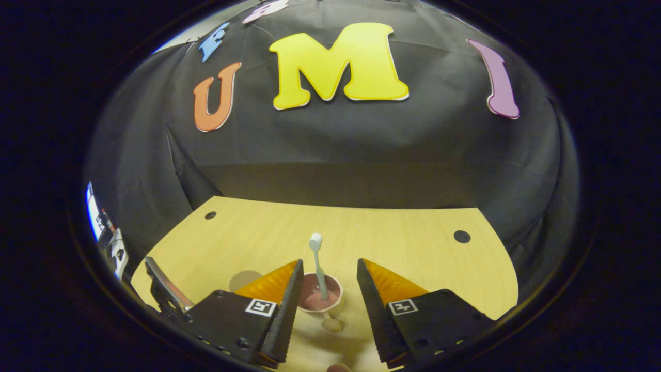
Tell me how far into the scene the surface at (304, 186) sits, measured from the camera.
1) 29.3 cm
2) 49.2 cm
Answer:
2)
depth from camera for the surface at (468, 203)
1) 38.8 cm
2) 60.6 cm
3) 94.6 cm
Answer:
1)
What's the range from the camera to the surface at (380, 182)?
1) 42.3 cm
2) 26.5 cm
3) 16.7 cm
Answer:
1)
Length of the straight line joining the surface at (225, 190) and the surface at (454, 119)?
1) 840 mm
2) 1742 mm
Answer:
1)
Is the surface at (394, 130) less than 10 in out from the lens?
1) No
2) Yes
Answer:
1)
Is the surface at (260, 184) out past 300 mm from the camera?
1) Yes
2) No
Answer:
1)
